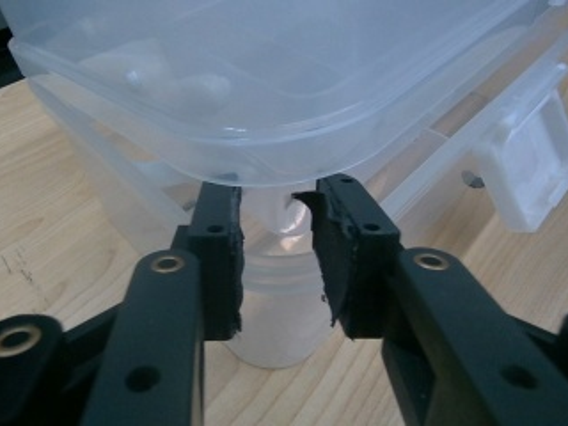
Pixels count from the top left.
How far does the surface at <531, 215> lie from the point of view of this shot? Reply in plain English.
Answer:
The camera is separated from the surface at <531, 215> by 19.3 cm.
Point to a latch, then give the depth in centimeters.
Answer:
<531, 164>, 20.6 cm
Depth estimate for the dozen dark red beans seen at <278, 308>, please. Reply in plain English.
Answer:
I don't see the dozen dark red beans anywhere in the frame.
